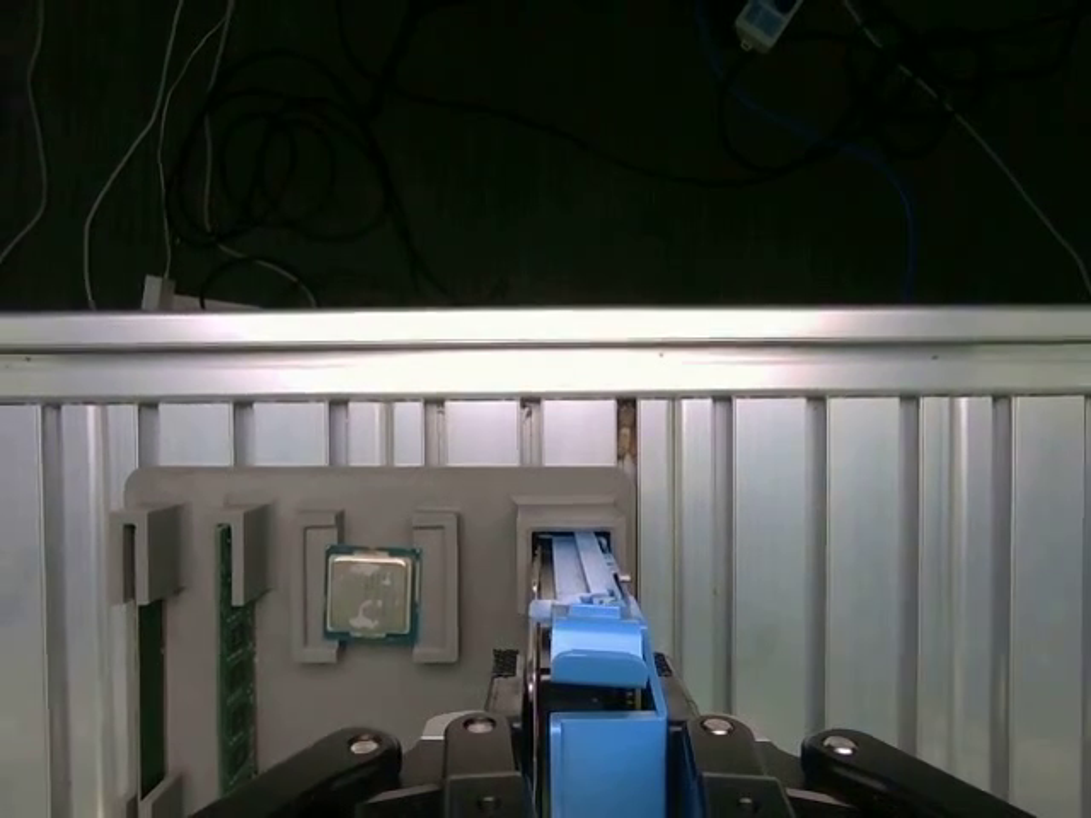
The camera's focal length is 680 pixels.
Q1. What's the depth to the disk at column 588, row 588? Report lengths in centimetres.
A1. 17.5 centimetres.

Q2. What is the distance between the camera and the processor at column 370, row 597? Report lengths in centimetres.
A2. 26.2 centimetres.

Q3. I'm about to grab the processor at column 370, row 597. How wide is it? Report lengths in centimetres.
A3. 3.6 centimetres.

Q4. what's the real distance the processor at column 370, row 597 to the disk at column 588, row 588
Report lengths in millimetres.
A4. 121 millimetres.

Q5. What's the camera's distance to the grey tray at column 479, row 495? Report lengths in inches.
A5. 10.7 inches.

